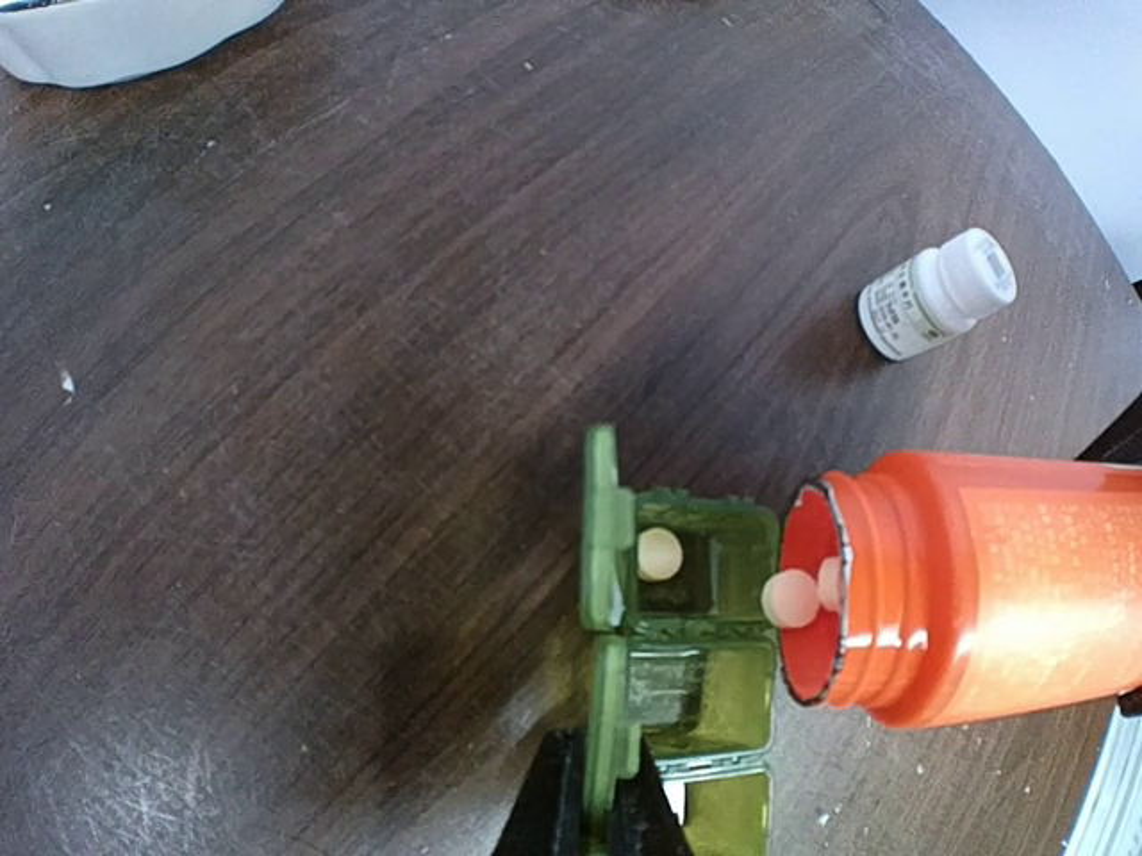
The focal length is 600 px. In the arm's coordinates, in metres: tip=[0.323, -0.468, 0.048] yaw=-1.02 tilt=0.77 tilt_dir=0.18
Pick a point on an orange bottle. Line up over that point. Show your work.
Orange bottle: at (993, 569)
Going straight down, the gripper lands at: (539, 722)
Offset right in the picture: about 0.051 m
Offset up in the picture: about 0.029 m
Picture right, in the arm's axes = (cos(yaw), sin(yaw)) = (cos(-1.02), sin(-1.02)) = (0.523, -0.852)
Picture up, in the arm's axes = (-sin(yaw), cos(yaw)) = (0.852, 0.523)
Move = offset right * picture right + offset up * picture up = 0.051 * (0.523, -0.852) + 0.029 * (0.852, 0.523) = (0.051, -0.028) m
Goal = tip + move = (0.323, -0.468) + (0.051, -0.028) = (0.374, -0.496) m
Distance to move = sqrt(0.051^2 + (-0.028)^2) = 0.058 m
Lined up before moving (within 0.02 m)? 0.058 >= 0.02, so no
